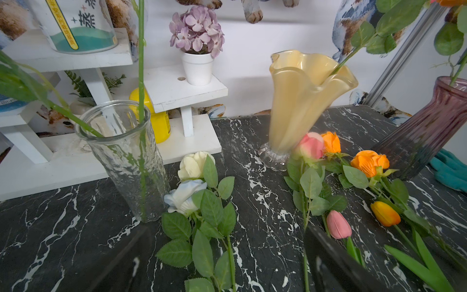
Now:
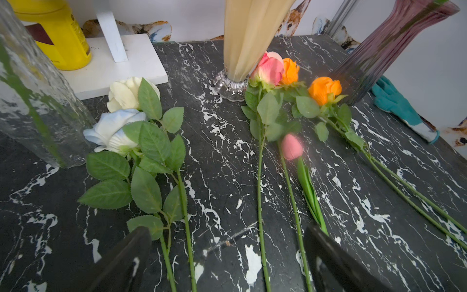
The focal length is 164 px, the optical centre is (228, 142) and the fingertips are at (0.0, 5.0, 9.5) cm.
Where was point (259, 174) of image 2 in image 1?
[304, 250]
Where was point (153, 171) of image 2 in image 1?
[209, 235]
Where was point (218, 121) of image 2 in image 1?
[262, 189]
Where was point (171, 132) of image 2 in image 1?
[224, 199]
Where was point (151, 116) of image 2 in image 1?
[210, 184]
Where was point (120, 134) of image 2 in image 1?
[189, 200]
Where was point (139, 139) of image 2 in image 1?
[200, 204]
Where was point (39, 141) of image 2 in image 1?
[136, 200]
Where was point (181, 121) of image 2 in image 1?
[232, 188]
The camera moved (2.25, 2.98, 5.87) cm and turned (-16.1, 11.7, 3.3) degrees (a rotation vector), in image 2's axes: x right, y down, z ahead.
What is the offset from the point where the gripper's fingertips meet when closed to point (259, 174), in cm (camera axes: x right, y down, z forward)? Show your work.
Match in image 1: (304, 250)
Lens distortion: small, but non-square pixels can throw off triangulation
Depth by eye ~ 27.8 cm
Right of the camera ~ 5.2 cm
Down from the camera ~ 5.1 cm
Offset = (right, down, depth) - fingertips = (5.2, 5.1, 27.8) - (0.0, 5.0, 9.5) = (5.2, 0.1, 18.3) cm
Between the fingers? no
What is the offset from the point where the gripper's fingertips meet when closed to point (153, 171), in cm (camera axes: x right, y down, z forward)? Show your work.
Match in image 1: (209, 235)
Lens distortion: small
Without the rotation = (209, 235) rotated by (16.1, -11.7, -3.3) degrees = (182, 185)
Shift in x = 182 - 153 = 29 px
Pixels from centre = 182 - 228 = -46 px
Depth = (focal length * move right - pixels from centre * move ahead) / shift = (164 * 2.25 - (-46) * 5.87) / 29 = (369 - (-270.02)) / 29 = 639.02 / 29 = 22.0 cm
Right of the camera ~ -10.2 cm
Down from the camera ~ 3.7 cm
Offset = (right, down, depth) - fingertips = (-10.2, 3.7, 22.0) - (0.0, 5.0, 9.5) = (-10.2, -1.3, 12.5) cm
Between the fingers? no
